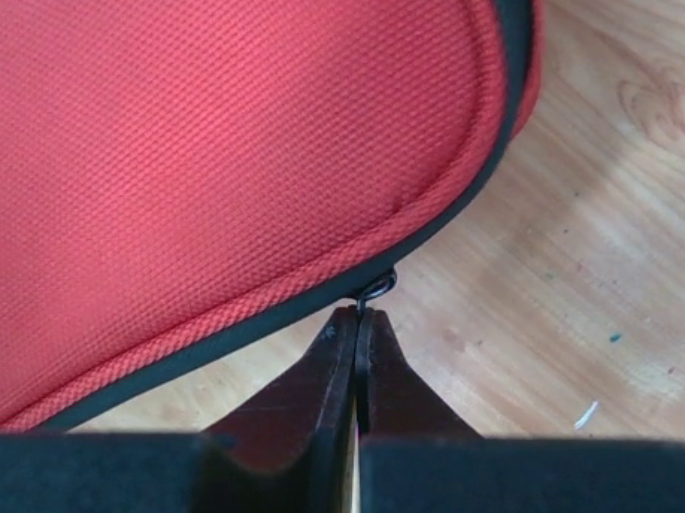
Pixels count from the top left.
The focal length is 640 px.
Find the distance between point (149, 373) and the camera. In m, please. around 0.138 m
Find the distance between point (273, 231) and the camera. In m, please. around 0.121 m
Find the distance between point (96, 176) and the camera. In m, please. around 0.132 m
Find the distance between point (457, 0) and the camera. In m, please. around 0.106 m
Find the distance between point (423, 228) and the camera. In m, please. around 0.116 m
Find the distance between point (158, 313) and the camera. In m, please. around 0.131 m
